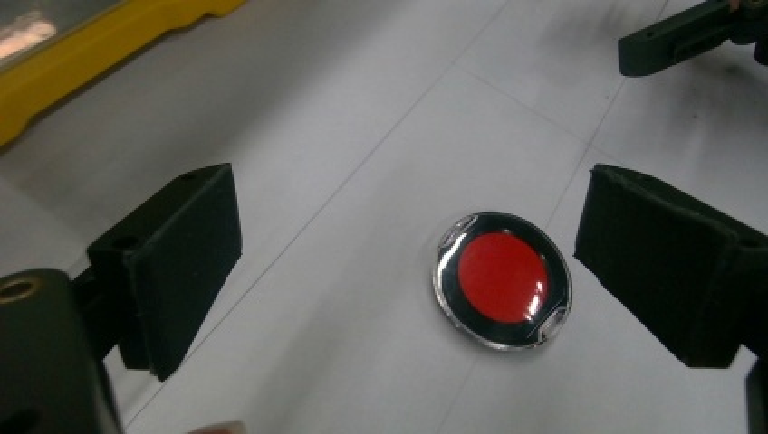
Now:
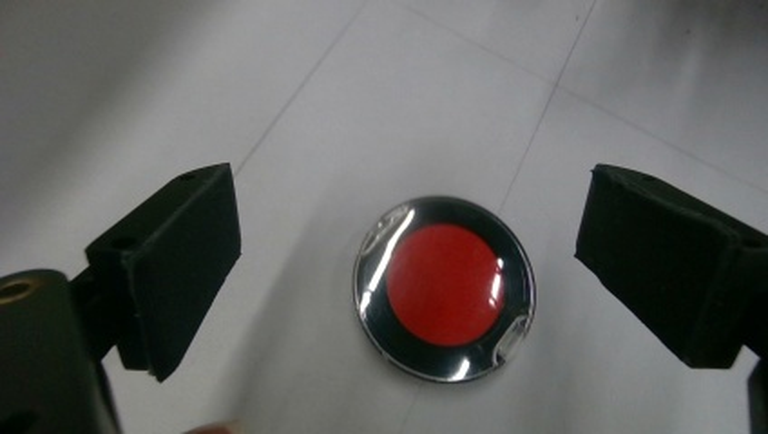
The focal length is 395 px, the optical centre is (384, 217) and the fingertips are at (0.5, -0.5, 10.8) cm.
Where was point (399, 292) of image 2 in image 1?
[467, 277]
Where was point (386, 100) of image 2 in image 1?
[458, 142]
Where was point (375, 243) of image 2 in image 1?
[450, 240]
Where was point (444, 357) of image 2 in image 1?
[501, 329]
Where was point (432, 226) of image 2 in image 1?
[493, 233]
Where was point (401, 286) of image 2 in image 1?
[469, 273]
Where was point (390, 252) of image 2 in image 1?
[461, 247]
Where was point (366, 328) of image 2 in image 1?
[441, 300]
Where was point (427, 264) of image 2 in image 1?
[489, 260]
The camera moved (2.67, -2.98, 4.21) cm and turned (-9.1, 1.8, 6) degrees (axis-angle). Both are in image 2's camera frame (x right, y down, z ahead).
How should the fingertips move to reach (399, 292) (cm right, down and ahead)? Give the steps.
Same point in image 1: (467, 277)
Lens distortion: small
Corrected for the turn = (467, 277) rotated by (9.1, -1.8, -6) degrees = (456, 206)
Parallax in y = 206 − 292 = -86 px
Pixels from centre = 206 − 217 = -11 px
Depth = (focal length × move down − pixels from centre × move ahead) ÷ parallax = (395 × (-2.98) − (-11) × 4.21) ÷ (-86) = (-1177.1 − (-46.31)) ÷ (-86) = -1130.79 ÷ (-86) = 13.1 cm
Right of the camera = (x − centre x) × depth ÷ focal length = (399 − 384) × 13.1 ÷ 395 = 0.5 cm
Down from the camera = (y − centre y) × depth ÷ focal length = (292 − 217) × 13.1 ÷ 395 = 2.5 cm
From the fingertips = (right, down, depth) − fingertips = (0.5, 2.5, 13.1) − (0.5, -0.5, 10.8) = (0.0, 3.0, 2.3) cm
Between the fingers? no
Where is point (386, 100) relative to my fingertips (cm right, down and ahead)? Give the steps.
Same point in image 1: (458, 142)
Lens distortion: small
Corrected for the turn = (458, 142) rotated by (9.1, -1.8, -6) degrees = (436, 68)
Parallax in x = 436 − 386 = 50 px
Pixels from centre = 436 − 384 = 52 px
Depth = (focal length × move right − pixels from centre × move ahead) ÷ parallax = (395 × 2.67 − 52 × 4.21) ÷ 50 = (1054.65 − 218.92) ÷ 50 = 835.73 ÷ 50 = 16.7 cm
Right of the camera = (x − centre x) × depth ÷ focal length = (386 − 384) × 16.7 ÷ 395 = 0.1 cm
Down from the camera = (y − centre y) × depth ÷ focal length = (100 − 217) × 16.7 ÷ 395 = -4.9 cm
From the fingertips = (right, down, depth) − fingertips = (0.1, -4.9, 16.7) − (0.5, -0.5, 10.8) = (-0.4, -4.4, 5.9) cm
Between the fingers? no
